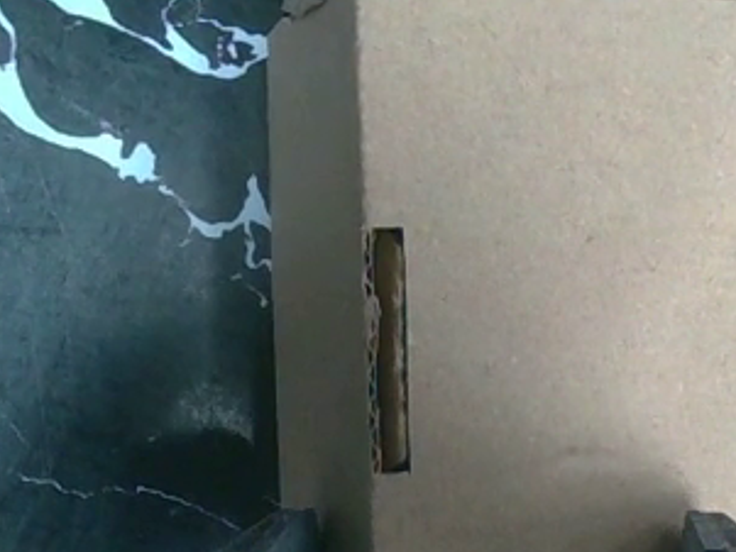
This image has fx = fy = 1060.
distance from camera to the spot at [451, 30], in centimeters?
13.0 cm
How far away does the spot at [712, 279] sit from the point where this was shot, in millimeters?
141 mm
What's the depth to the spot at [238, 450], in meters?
0.177 m
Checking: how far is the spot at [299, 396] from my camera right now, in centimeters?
16.0 cm
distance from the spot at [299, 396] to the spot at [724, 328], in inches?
2.5 in
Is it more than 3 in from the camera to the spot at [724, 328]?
yep
